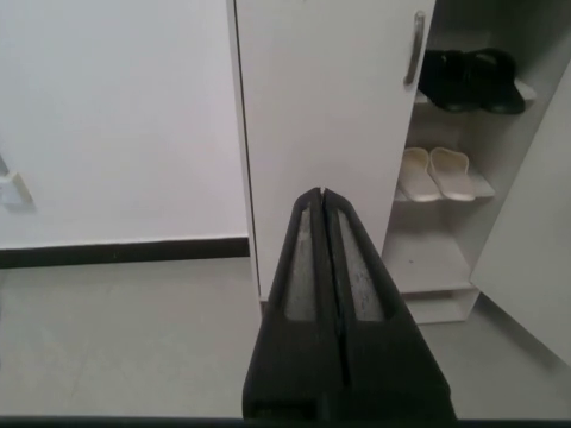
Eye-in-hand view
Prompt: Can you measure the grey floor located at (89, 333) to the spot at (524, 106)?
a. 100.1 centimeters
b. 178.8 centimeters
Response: a

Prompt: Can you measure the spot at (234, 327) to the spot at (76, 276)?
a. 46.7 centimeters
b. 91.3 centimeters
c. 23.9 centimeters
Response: a

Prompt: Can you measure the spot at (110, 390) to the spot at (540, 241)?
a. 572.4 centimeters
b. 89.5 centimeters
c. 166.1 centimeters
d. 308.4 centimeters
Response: b

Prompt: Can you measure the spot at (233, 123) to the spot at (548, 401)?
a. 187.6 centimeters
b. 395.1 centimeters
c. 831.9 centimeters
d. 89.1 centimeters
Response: d

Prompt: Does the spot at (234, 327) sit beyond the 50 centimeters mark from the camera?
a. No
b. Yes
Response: b

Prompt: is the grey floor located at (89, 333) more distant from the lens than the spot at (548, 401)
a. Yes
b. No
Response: a

